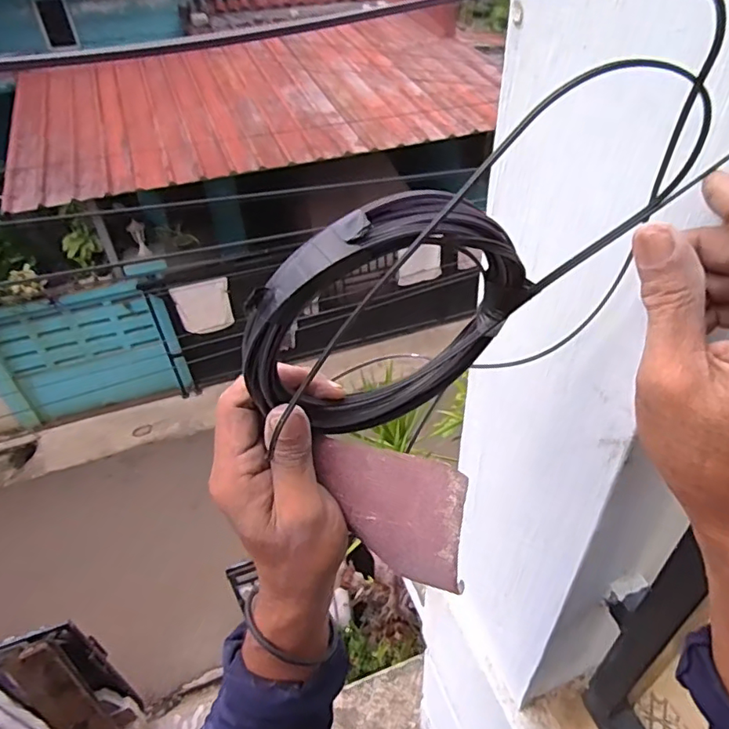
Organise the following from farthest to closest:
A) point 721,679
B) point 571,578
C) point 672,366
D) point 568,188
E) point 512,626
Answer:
point 512,626 → point 571,578 → point 568,188 → point 721,679 → point 672,366

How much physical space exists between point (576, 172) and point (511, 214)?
81 millimetres

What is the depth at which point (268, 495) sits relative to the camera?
0.952 feet

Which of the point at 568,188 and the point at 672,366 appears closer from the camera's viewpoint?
the point at 672,366

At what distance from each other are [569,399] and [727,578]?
0.553 ft

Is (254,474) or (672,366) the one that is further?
(254,474)

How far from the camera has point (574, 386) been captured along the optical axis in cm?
38.3

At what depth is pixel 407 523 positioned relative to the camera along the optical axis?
0.29 meters

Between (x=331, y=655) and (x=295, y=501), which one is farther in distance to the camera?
(x=331, y=655)

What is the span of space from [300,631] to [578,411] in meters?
0.24

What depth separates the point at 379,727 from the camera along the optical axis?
1.38 meters

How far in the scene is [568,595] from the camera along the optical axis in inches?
18.67

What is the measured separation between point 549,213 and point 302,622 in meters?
0.31

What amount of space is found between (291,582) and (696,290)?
251 millimetres

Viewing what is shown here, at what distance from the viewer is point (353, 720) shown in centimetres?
139.6

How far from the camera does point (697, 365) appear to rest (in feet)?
0.70

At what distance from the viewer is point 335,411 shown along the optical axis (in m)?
0.32

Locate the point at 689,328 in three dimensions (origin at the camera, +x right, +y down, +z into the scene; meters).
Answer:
(0.133, -0.015, 0.217)

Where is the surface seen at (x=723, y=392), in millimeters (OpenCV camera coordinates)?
(138, 11, 203)

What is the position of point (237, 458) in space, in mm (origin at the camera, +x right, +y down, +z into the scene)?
(-69, 51, 287)

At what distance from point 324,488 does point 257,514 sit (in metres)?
0.04

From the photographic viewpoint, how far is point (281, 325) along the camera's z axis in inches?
9.40

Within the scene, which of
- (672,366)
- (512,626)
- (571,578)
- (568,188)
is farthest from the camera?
(512,626)
